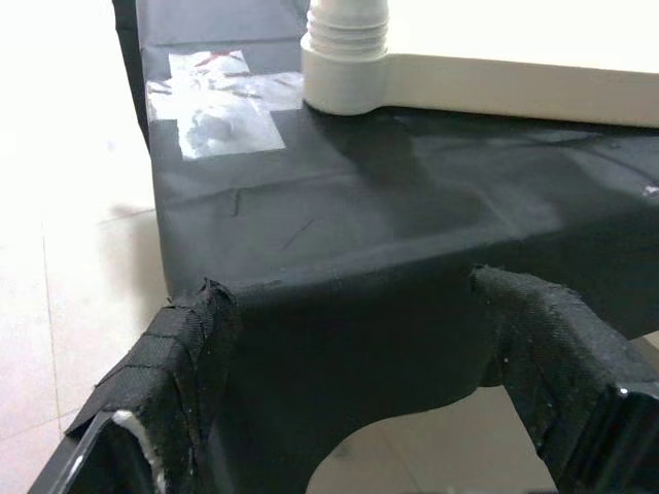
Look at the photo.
lens-to-point <408, 305> distance	19.2 centimeters
lens-to-point <305, 154> distance	23.6 centimeters
lens-to-point <388, 286> distance	18.4 centimeters
lens-to-point <638, 213> distance	22.1 centimeters
lens-to-point <195, 415> distance	7.7 centimeters
lens-to-point <531, 241> distance	20.2 centimeters
lens-to-point <628, 184> distance	23.7 centimeters
true distance point <195, 415> to point <628, 184>	26.1 centimeters
